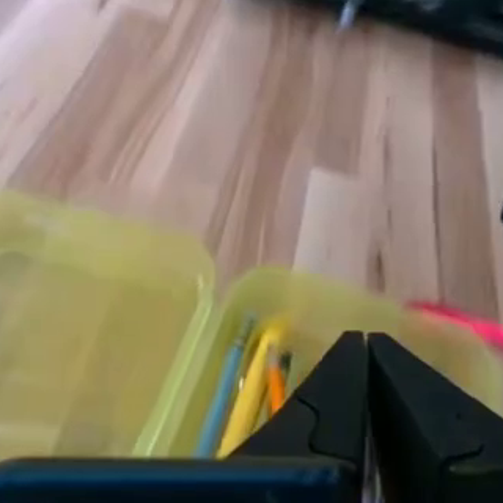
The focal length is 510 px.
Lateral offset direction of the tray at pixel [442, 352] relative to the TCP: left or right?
The tray at pixel [442, 352]? right.

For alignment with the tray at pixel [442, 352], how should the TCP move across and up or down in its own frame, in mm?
Shift 56 millimeters right and 88 millimeters down.

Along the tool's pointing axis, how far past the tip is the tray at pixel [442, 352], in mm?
Estimated 163 millimeters.

